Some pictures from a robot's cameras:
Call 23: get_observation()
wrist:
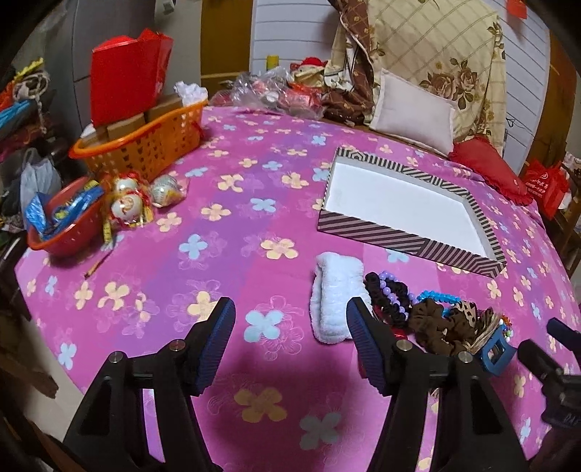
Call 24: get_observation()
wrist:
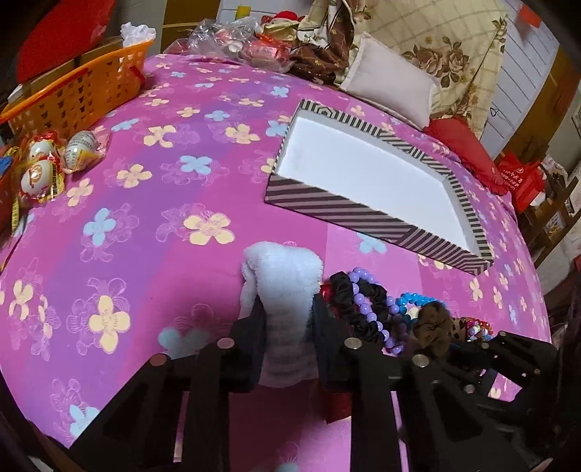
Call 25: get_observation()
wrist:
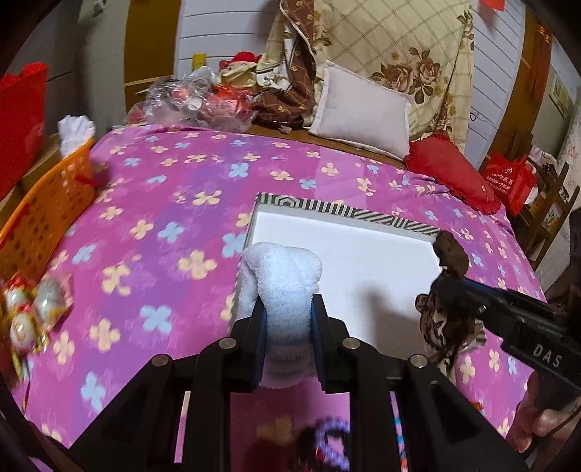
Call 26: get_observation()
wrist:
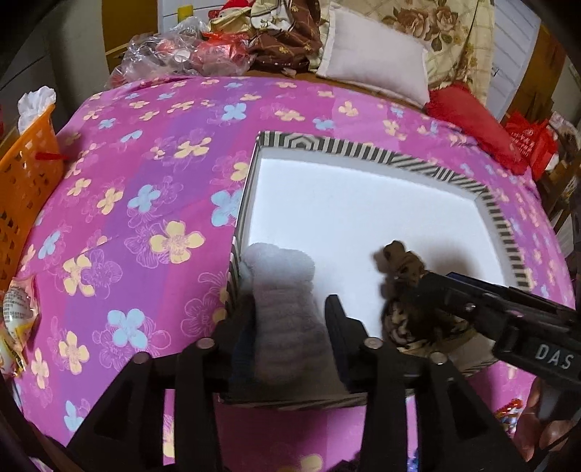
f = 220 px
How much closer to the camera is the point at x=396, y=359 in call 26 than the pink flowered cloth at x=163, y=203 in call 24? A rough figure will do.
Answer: 5 inches
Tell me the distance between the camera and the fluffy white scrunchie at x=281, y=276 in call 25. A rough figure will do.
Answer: 4 inches
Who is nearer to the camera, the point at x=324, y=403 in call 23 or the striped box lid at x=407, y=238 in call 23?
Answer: the point at x=324, y=403 in call 23
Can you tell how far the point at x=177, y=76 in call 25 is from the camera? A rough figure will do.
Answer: 29 inches
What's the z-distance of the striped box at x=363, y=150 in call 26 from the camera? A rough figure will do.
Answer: 8 inches
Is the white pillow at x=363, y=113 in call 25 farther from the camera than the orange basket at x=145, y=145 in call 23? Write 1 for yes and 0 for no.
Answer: 1
